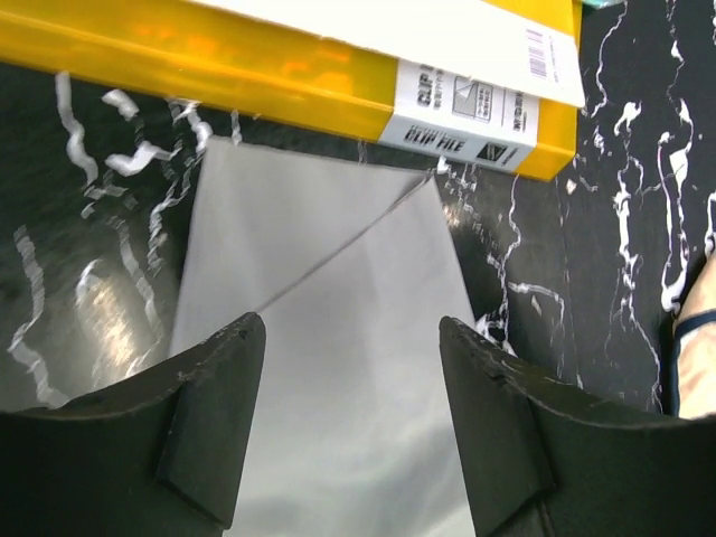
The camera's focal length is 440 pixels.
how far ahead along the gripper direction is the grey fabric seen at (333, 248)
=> 0.049 metres
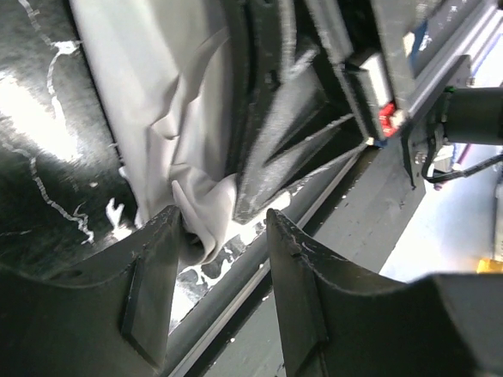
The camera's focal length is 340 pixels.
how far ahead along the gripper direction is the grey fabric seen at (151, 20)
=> 0.071 metres
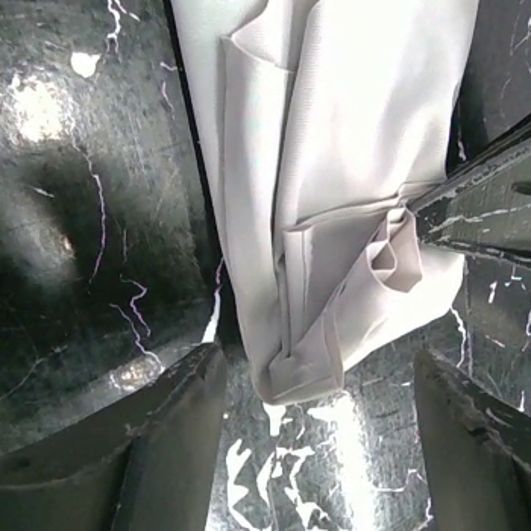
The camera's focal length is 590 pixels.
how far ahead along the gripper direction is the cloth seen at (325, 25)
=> 0.063 metres
